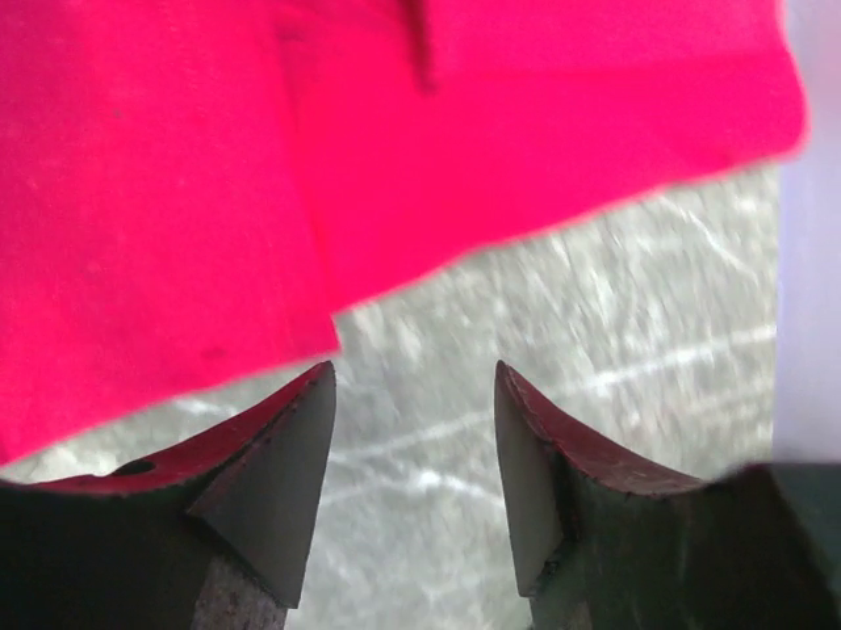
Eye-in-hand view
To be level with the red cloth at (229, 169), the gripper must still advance 6.6 cm.
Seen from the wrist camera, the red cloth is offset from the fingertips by 6.4 cm to the left.
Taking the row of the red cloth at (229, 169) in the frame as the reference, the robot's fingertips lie below it.
